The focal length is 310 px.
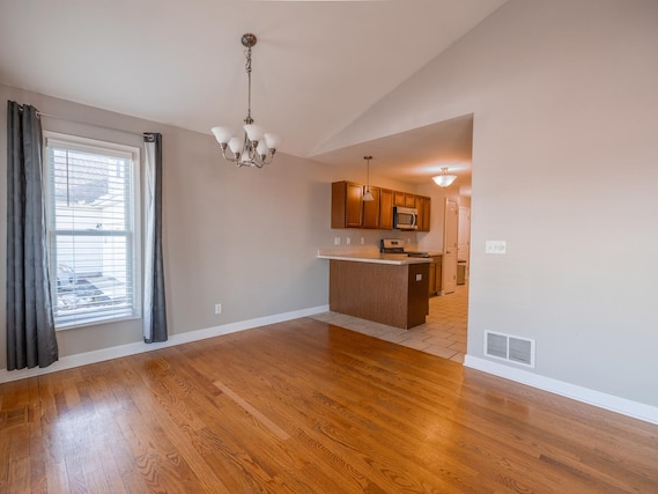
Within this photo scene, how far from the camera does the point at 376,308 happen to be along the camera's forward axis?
466cm

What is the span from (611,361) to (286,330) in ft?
10.6

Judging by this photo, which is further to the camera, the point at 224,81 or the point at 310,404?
the point at 224,81

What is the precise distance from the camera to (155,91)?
293 cm

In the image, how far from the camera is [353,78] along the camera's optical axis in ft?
11.1

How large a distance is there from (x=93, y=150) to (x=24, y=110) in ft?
1.79

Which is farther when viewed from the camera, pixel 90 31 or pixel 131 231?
pixel 131 231

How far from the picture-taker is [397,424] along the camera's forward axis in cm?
215

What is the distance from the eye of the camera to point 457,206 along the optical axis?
8.08 m

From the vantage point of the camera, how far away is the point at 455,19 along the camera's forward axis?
2.94 metres

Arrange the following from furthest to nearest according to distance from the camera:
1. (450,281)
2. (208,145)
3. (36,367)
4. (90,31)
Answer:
(450,281) > (208,145) > (36,367) > (90,31)

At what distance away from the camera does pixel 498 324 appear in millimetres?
2985

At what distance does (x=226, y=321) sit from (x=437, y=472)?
3.00m

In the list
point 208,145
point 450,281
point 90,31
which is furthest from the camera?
point 450,281

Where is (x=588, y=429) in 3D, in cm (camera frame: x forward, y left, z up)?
(218, -174, -123)

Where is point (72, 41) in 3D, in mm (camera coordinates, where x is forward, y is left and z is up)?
(2299, 1956, 1567)

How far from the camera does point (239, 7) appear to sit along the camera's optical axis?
2374mm

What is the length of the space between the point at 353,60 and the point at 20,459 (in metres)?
3.93

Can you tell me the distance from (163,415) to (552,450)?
2.52 m

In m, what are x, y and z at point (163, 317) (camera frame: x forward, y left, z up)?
(3.29, 1.79, -0.76)

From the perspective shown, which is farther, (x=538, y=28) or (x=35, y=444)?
(x=538, y=28)

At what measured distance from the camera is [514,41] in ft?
9.33

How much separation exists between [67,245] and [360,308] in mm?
3703
